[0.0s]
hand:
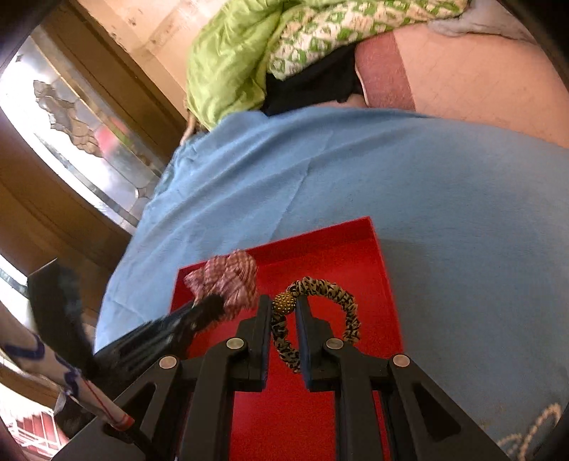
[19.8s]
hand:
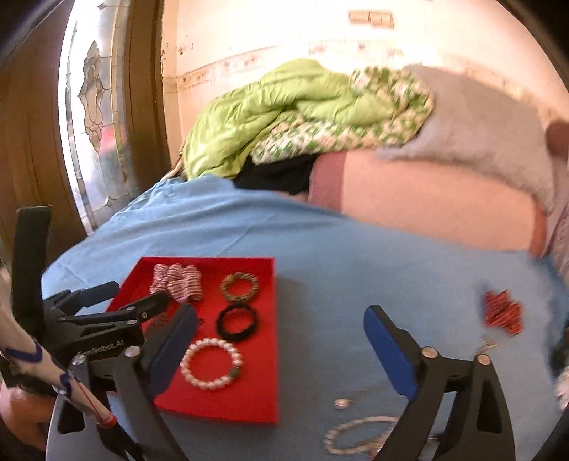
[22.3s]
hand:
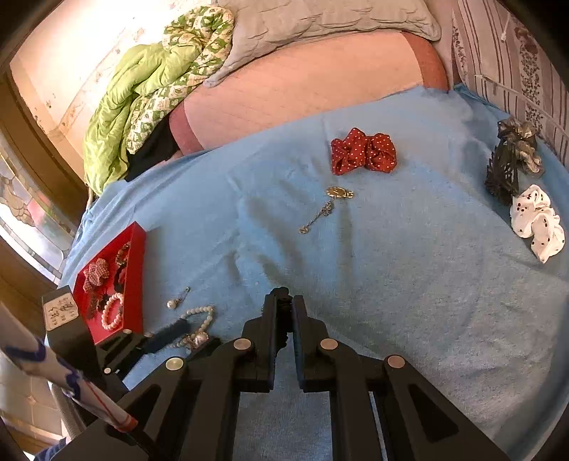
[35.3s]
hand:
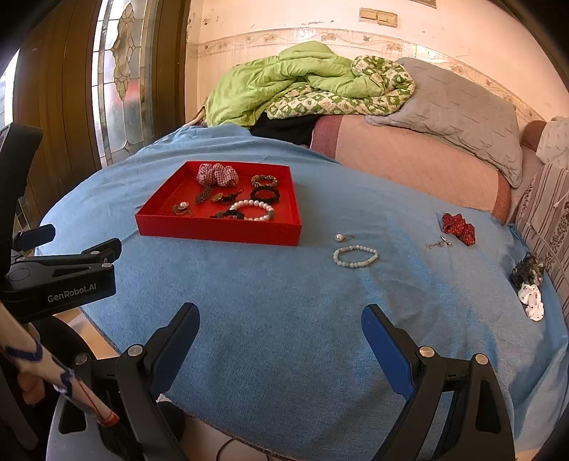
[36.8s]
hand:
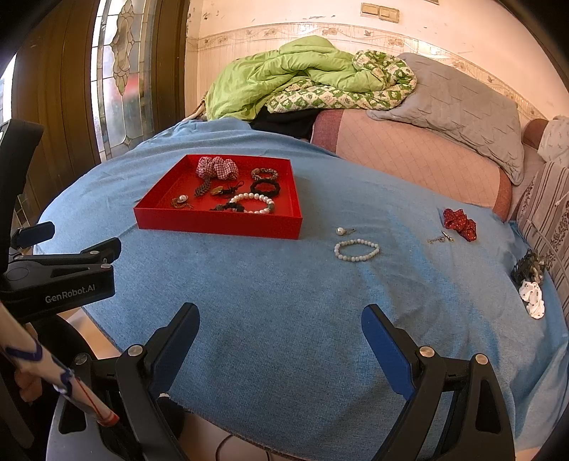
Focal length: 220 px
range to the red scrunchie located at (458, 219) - 0.350 meters
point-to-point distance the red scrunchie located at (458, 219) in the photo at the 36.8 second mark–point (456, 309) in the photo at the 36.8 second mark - 0.250 meters
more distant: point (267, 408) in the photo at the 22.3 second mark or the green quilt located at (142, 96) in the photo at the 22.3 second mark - The green quilt located at (142, 96) in the photo at the 22.3 second mark
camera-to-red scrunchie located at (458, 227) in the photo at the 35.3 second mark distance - 0.347 meters
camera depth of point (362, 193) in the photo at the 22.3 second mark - 0.240 meters
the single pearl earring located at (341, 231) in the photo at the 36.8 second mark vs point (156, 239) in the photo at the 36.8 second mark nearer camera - Point (156, 239) in the photo at the 36.8 second mark
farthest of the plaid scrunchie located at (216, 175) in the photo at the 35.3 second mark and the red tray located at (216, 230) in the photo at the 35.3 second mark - The plaid scrunchie
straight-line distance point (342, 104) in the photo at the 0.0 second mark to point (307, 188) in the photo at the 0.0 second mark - 0.260 meters
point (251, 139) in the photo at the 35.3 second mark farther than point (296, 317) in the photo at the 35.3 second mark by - 0.444 meters
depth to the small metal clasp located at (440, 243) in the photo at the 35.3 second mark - 0.343 meters
